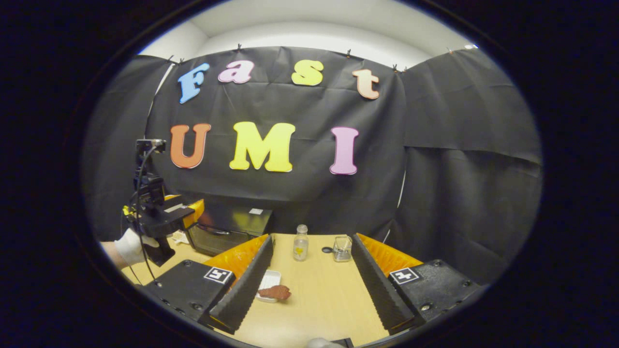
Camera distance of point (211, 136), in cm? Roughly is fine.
Roughly 74 cm.

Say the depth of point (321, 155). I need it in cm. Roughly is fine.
Estimated at 85 cm.

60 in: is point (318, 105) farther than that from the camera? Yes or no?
no

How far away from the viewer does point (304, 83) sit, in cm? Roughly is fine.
About 80 cm.

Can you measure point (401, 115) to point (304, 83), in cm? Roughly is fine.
Close to 69 cm.

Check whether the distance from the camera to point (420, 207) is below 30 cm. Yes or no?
no

